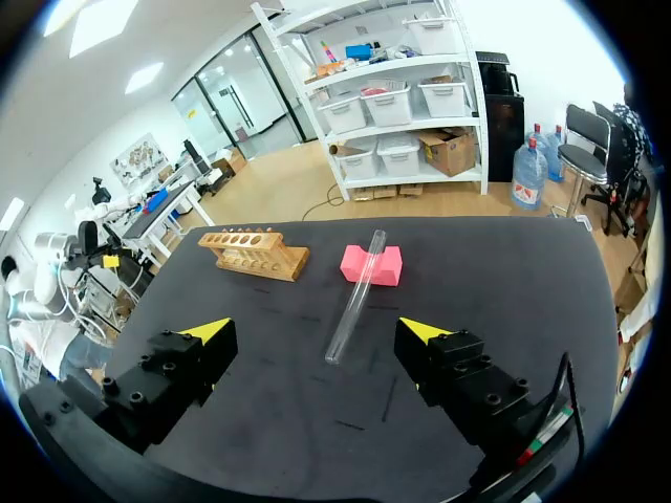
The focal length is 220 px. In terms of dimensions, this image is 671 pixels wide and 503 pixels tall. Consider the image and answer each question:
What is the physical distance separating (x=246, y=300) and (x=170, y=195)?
1.910m

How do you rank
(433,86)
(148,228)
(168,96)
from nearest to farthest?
(433,86) < (148,228) < (168,96)

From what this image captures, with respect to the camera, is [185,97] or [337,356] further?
[185,97]

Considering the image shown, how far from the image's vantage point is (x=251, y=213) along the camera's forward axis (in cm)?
241.5

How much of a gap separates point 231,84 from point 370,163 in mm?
3736

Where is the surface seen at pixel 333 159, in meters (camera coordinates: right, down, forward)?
(0.091, -0.637, 1.595)

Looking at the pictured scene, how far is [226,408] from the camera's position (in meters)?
0.244

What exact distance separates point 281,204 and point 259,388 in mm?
2128

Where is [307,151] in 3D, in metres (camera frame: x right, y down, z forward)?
(-0.213, -1.391, 3.127)

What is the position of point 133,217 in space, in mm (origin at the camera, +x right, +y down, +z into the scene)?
(-2336, -330, 2002)

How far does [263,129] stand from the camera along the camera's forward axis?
13.496 ft

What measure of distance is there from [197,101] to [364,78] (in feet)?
13.139

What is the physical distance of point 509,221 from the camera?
0.280 meters

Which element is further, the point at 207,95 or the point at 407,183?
the point at 207,95

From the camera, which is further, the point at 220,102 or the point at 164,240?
the point at 220,102

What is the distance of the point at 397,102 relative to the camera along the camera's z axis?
3.437 feet

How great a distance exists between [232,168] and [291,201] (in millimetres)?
2204

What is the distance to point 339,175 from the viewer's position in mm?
1702

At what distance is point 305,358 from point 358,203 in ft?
5.303

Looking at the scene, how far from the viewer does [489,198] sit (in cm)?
124.1

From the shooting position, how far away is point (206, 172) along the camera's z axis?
11.612ft

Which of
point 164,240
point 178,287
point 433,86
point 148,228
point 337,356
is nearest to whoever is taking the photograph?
point 337,356

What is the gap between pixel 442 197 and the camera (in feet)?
4.717
